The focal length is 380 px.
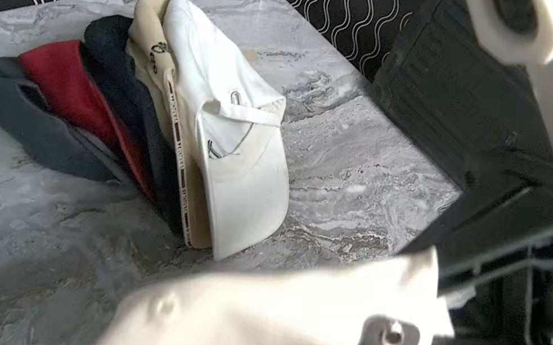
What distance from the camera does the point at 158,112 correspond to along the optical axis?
37.1 cm

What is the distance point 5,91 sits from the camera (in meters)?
0.38

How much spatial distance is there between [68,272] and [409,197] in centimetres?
43.2

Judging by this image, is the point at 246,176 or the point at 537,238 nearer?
the point at 537,238

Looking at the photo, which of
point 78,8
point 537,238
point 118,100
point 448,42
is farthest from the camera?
point 78,8

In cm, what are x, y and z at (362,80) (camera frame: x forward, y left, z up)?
(68.3, -15.9, 15.6)

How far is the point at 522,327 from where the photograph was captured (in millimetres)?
106

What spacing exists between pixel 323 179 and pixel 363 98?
19.7cm

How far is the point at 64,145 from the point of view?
0.40m

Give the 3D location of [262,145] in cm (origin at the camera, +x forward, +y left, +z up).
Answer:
(47.0, 1.2, 2.9)

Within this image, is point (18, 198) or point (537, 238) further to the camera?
point (18, 198)

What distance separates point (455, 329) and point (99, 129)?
37.2 centimetres

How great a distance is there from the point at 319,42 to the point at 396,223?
358 millimetres

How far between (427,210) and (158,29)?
1.366ft

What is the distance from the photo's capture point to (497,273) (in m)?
0.10

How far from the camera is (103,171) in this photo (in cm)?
42.0

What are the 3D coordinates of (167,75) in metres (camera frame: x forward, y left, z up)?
(0.340, 0.085, 0.074)

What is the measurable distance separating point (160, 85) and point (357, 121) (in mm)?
359

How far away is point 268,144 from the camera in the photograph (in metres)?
0.47

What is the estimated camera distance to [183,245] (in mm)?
442

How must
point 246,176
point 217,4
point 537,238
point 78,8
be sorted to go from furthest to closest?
point 217,4
point 78,8
point 246,176
point 537,238

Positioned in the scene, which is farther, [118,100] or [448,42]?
[448,42]

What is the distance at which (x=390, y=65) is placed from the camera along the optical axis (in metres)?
0.59
